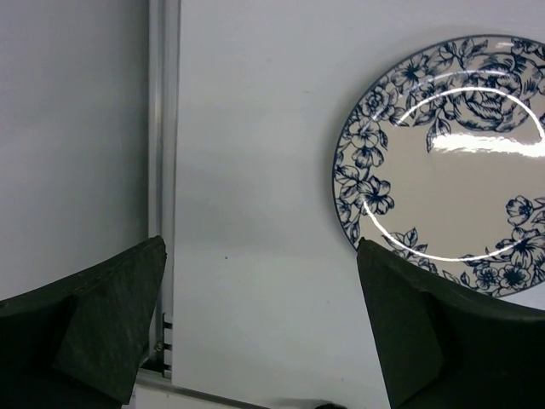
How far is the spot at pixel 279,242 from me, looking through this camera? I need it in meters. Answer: The camera is 0.336 meters from the spot at pixel 279,242.
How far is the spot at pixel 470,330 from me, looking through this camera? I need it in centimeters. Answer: I'd estimate 6.5 centimeters.
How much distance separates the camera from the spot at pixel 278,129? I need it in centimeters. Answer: About 31.5 centimeters from the camera.
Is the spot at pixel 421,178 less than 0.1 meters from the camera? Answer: nope
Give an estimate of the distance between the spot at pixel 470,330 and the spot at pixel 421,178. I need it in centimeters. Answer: Roughly 25.4 centimeters in a straight line.
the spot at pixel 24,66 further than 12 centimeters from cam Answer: yep
